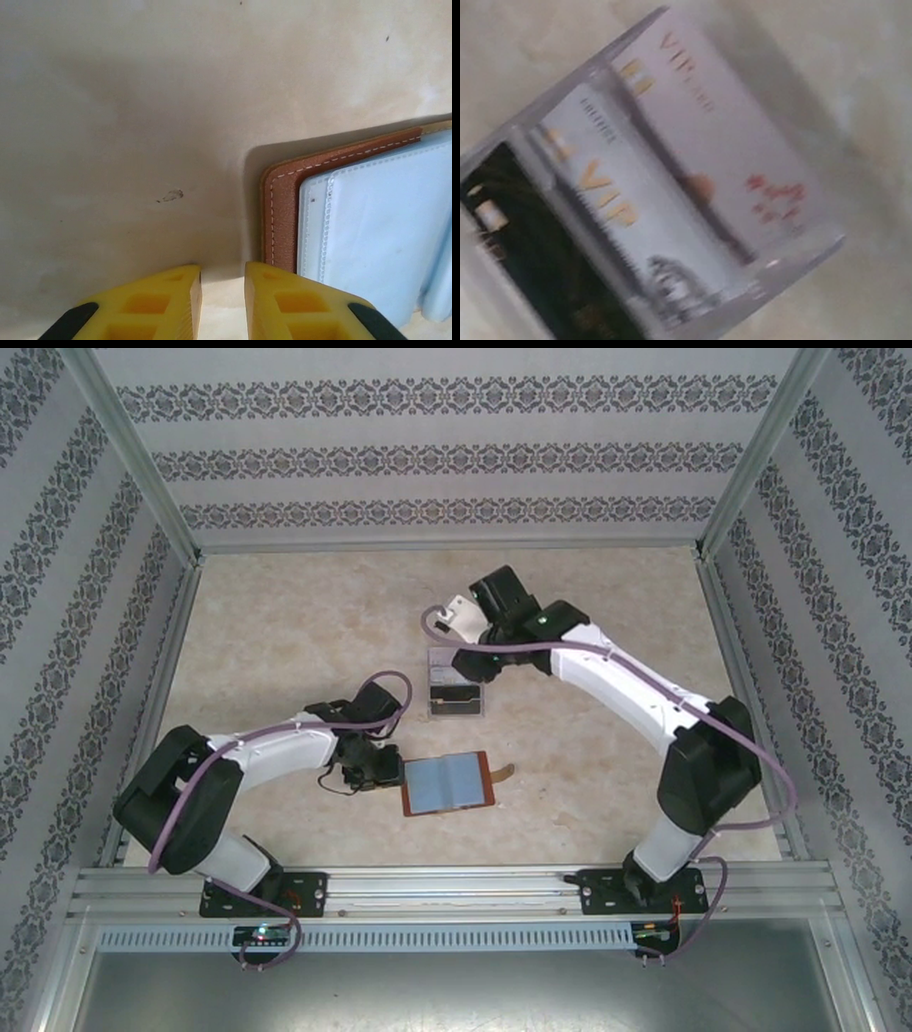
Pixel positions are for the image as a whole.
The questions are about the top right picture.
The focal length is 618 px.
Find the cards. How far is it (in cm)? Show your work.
Position in the image: (637, 199)
Edge pixels: (559, 105), (709, 311)
Span in the image = √((709 − 559)² + (311 − 105)²) = 255 px
True span ≈ 9.0 cm
Depth = focal length × true span / span in the image = 618 × 9.0 / 255 = 21.8 cm
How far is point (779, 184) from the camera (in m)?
0.209
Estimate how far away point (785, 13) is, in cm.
28.5
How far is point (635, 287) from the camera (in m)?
0.218
